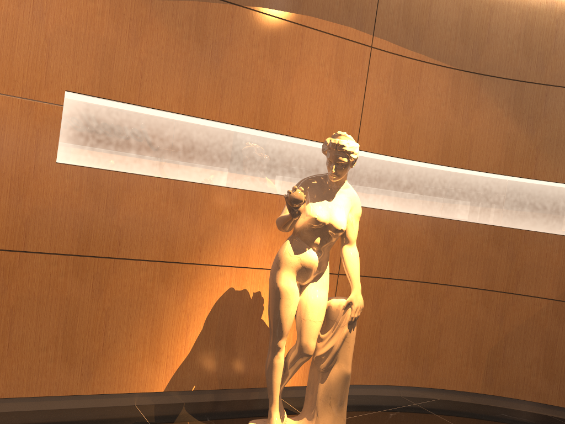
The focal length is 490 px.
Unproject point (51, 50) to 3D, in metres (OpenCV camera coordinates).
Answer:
(-1.27, -0.89, 2.69)

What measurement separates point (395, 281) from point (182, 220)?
5.63ft

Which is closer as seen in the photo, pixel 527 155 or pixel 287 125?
pixel 287 125

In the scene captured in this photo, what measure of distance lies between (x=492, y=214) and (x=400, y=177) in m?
0.83

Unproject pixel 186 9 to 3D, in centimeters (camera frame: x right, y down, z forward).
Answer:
(-58, -123, 297)

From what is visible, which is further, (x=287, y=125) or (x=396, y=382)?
(x=396, y=382)

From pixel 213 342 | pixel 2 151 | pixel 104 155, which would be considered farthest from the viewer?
pixel 213 342

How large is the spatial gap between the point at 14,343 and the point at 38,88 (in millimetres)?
1420

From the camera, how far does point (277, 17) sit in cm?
322

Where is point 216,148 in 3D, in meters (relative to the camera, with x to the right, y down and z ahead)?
(-0.42, -0.41, 3.13)

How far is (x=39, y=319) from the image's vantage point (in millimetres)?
2775

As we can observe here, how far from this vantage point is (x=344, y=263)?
2.84 meters

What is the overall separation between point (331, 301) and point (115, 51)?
75.5 inches

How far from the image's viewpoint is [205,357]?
10.5ft

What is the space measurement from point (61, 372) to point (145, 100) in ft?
5.49

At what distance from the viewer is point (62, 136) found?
275 centimetres

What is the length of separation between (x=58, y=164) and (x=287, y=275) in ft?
4.68

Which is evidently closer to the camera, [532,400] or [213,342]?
[213,342]

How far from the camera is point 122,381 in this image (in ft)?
9.84

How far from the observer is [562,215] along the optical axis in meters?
3.85

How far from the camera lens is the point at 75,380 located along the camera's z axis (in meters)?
2.88

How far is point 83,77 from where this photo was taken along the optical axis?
9.06ft

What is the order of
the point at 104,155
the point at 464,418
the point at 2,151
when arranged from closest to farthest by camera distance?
the point at 2,151 < the point at 104,155 < the point at 464,418
